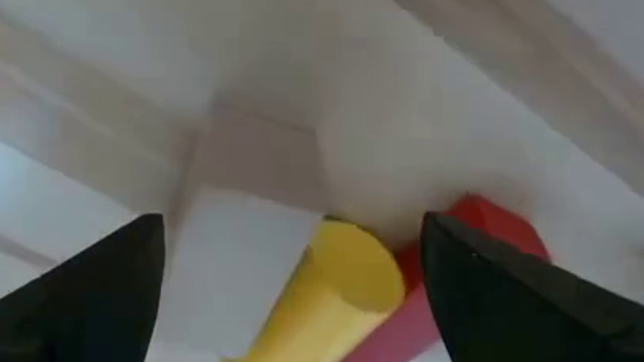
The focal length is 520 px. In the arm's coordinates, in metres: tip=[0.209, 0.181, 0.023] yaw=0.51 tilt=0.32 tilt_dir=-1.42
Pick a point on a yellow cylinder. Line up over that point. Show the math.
Yellow cylinder: at (311, 313)
Going straight down, the gripper lands at: (297, 214)
Offset right in the picture ≈ 0.006 m
Offset up in the picture ≈ -0.037 m
Picture right, in the arm's axes = (cos(yaw), sin(yaw)) = (cos(0.51), sin(0.51)) = (0.873, 0.488)
Picture up, in the arm's axes = (-sin(yaw), cos(yaw)) = (-0.488, 0.873)
Move = offset right * picture right + offset up * picture up = 0.006 * (0.873, 0.488) + (-0.037) * (-0.488, 0.873) = (0.023, -0.029) m
Target = tip + move = (0.209, 0.181) + (0.023, -0.029) = (0.232, 0.152) m
Distance to move = sqrt(0.023^2 + (-0.029)^2) = 0.037 m
Lined up before the move (within 0.02 m)? 0.037 >= 0.02, so no
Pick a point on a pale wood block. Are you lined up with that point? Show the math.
Pale wood block: at (247, 203)
Going straight down, the gripper lands at: (297, 214)
Offset right in the picture ≈ -0.011 m
Offset up in the picture ≈ 0.004 m
Picture right, in the arm's axes = (cos(yaw), sin(yaw)) = (cos(0.51), sin(0.51)) = (0.873, 0.488)
Picture up, in the arm's axes = (-sin(yaw), cos(yaw)) = (-0.488, 0.873)
Move = offset right * picture right + offset up * picture up = -0.011 * (0.873, 0.488) + 0.004 * (-0.488, 0.873) = (-0.012, -0.002) m
Target = tip + move = (0.209, 0.181) + (-0.012, -0.002) = (0.197, 0.179) m
Distance to move = sqrt((-0.012)^2 + (-0.002)^2) = 0.012 m
Lined up (within 0.02 m)? 0.012 < 0.02, so yes
